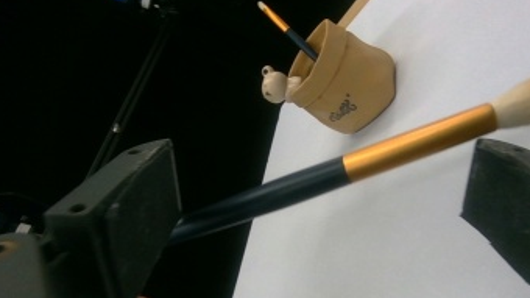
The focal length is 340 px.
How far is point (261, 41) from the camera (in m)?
1.418
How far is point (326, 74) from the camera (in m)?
0.273
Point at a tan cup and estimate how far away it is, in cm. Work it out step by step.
Location: (345, 91)
Edges: (320, 120), (364, 43)
Apparent span = √((364 - 320)² + (120 - 43)²) = 89 px
Actual span ≈ 7.7 cm
Distance = focal length · actual span / apparent span = 340 · 7.7 / 89 = 29.4 cm
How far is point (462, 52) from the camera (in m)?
0.233
